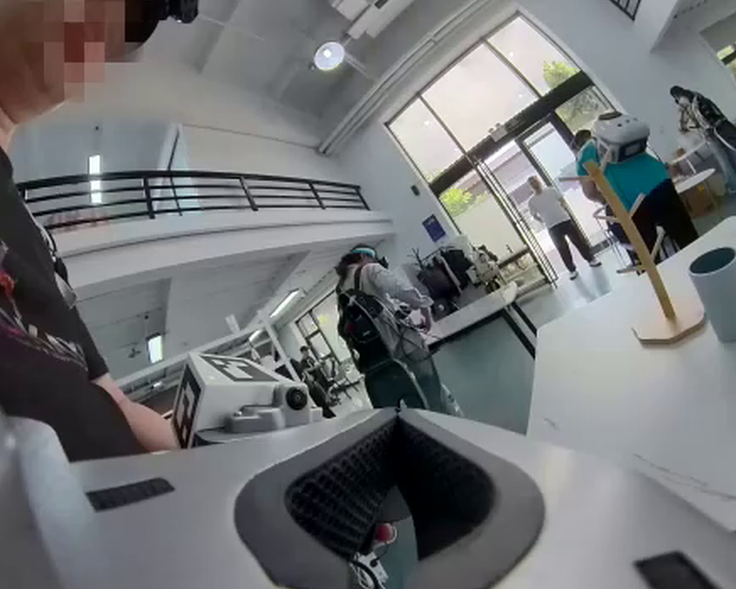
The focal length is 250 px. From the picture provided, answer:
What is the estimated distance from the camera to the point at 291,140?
14.537 ft

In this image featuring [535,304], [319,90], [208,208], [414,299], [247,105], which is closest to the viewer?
[414,299]

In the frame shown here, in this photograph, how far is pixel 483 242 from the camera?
4285 mm

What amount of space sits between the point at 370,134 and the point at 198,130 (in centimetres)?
326.3

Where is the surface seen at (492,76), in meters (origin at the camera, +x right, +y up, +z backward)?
(2.101, 3.928, -3.373)

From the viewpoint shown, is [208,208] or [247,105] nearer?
[208,208]

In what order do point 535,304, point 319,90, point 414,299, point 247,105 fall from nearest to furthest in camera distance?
point 414,299 → point 535,304 → point 247,105 → point 319,90

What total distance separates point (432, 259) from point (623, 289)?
4069 mm

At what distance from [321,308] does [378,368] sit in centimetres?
453.6

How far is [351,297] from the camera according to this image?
1.399 metres

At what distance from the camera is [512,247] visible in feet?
13.134

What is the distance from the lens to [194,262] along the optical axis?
8.067ft

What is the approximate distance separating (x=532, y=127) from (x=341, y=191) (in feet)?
12.265

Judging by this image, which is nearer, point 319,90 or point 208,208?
point 208,208

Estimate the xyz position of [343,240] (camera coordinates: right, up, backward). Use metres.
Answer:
(-0.417, 0.901, -4.229)

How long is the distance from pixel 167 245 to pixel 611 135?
378.0cm

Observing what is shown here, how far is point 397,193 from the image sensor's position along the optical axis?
16.070ft

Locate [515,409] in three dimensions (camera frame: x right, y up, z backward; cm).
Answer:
(108.1, -87.2, -161.9)

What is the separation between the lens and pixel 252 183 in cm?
351.8

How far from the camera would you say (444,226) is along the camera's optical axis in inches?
178.70

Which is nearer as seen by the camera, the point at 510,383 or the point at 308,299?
the point at 510,383

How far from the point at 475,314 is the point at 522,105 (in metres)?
4.229

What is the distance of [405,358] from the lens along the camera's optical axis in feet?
4.584
